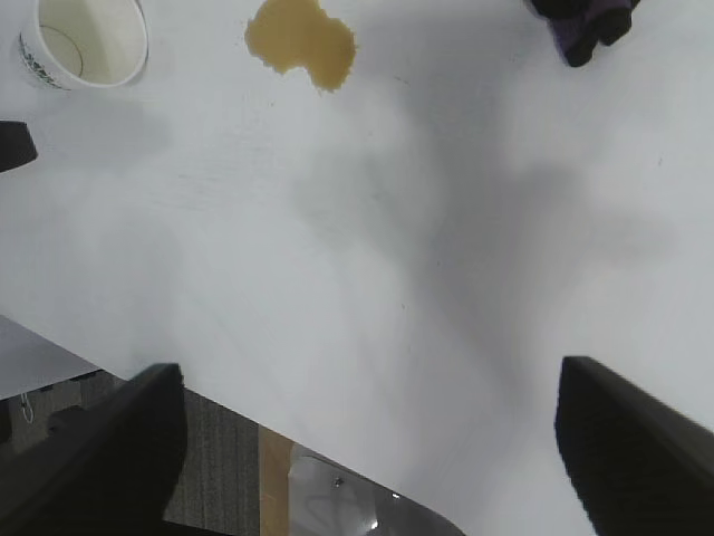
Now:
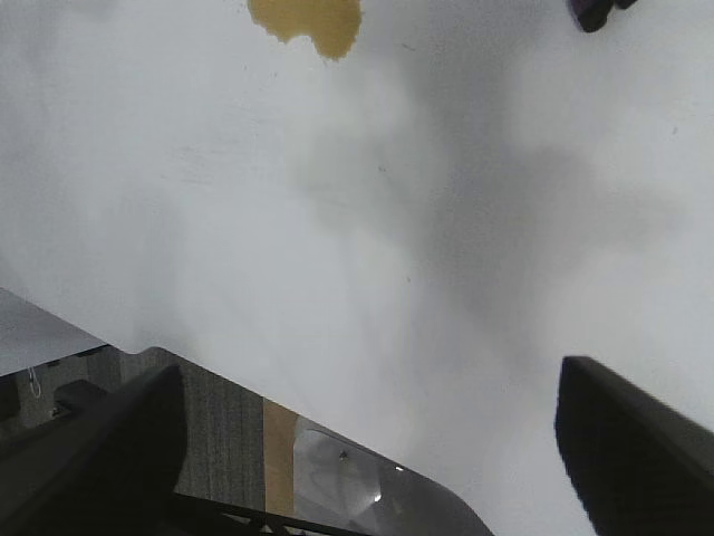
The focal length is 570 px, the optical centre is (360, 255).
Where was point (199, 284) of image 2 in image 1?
[195, 309]
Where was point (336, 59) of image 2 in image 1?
[331, 90]
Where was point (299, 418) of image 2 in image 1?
[295, 445]
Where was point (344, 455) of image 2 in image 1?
[340, 481]
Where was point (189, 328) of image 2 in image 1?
[184, 354]
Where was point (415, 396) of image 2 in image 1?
[411, 422]
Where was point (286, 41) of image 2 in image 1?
[282, 73]
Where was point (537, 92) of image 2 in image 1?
[526, 122]
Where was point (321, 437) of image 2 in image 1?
[317, 463]
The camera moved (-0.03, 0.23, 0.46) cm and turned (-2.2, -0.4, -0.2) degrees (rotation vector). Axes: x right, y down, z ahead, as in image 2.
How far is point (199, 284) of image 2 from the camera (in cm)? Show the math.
In image 1: (195, 309)
Lens distortion: small
With the camera's turn undone = (195, 309) rotated by (2.2, 0.4, 0.2) degrees = (200, 286)
Parallax in y = 286 − 284 = 2 px, too small to triangulate
Depth by eye ≈ 46.3 cm
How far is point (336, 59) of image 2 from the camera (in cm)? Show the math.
In image 1: (331, 90)
Lens distortion: small
With the camera's turn undone = (331, 90) rotated by (2.2, 0.4, 0.2) degrees = (335, 66)
Parallax in y = 66 − 59 = 7 px, too small to triangulate
Depth by eye ≈ 35.5 cm
